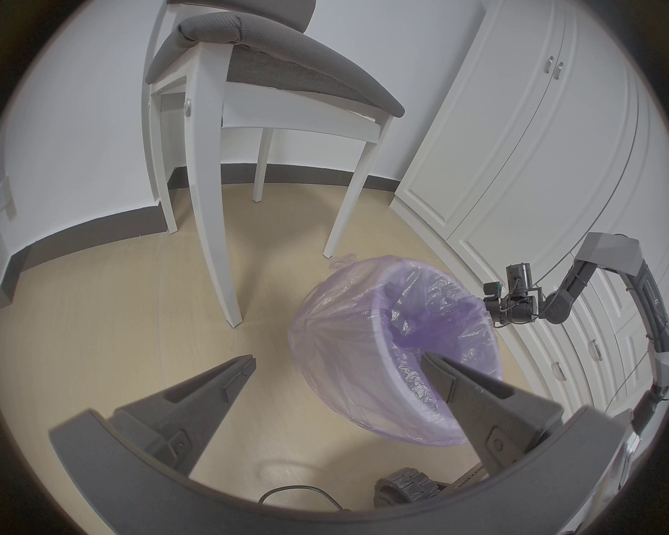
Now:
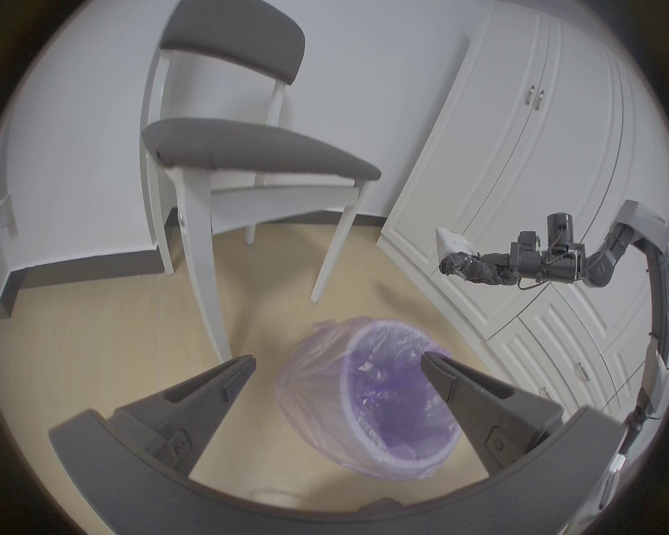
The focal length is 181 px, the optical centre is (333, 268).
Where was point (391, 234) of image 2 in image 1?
[405, 196]
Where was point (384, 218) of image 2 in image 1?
[397, 181]
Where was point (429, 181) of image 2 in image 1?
[446, 141]
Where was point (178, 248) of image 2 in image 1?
[183, 205]
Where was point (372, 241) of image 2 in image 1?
[385, 204]
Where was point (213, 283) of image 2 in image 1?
[217, 198]
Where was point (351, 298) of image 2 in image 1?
[365, 256]
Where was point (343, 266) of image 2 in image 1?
[356, 226]
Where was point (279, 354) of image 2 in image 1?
[291, 310]
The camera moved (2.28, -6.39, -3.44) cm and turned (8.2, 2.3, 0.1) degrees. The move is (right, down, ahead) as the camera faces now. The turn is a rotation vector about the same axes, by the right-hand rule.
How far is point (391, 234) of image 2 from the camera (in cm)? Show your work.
Match in image 1: (405, 196)
Lens distortion: small
Corrected for the turn = (405, 196) rotated by (-8.2, -2.3, -0.1) degrees = (394, 225)
Parallax in y = 225 - 234 = -9 px, too small to triangulate
Estimated depth ≈ 98.9 cm
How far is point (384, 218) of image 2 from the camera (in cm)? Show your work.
Match in image 1: (397, 181)
Lens distortion: too large to triangulate
Estimated depth ≈ 131.5 cm
